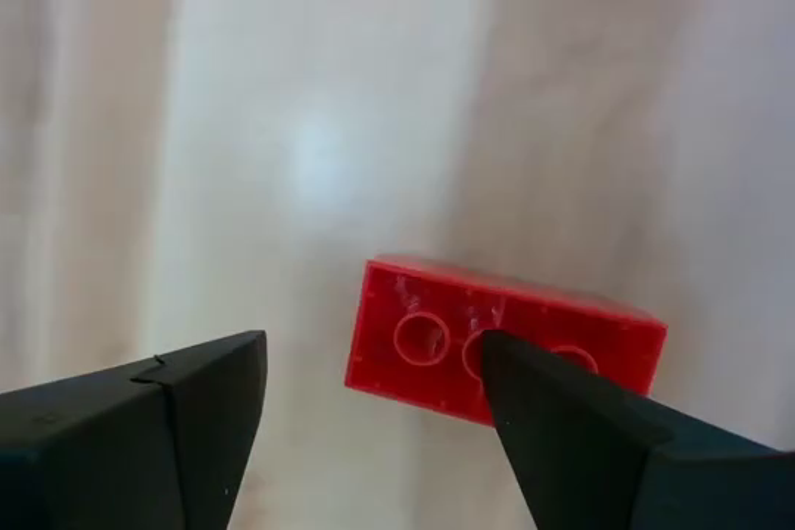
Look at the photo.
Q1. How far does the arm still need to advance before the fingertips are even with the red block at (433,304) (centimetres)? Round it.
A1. 1 cm

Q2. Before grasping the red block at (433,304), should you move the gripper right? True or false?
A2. true

